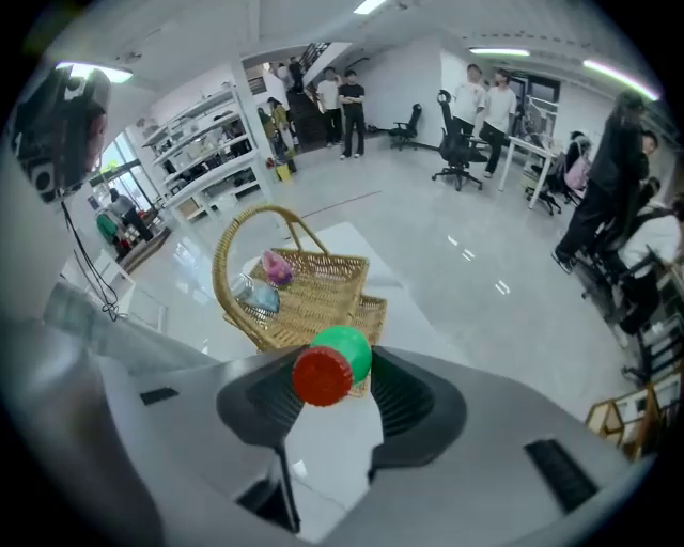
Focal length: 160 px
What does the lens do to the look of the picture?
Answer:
It gives a wide fisheye view, with curved lines and dark corners.
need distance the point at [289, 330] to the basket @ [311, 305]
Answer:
4.9 cm
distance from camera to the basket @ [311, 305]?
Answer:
23.5 cm
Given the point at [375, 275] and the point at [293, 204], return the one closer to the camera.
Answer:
the point at [375, 275]
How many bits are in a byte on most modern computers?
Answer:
Eight bits
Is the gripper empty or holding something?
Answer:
The gripper is holding something between its two fingers.
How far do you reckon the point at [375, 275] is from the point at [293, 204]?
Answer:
180.5 cm
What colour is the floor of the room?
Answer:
The floor is a pale grey or white.
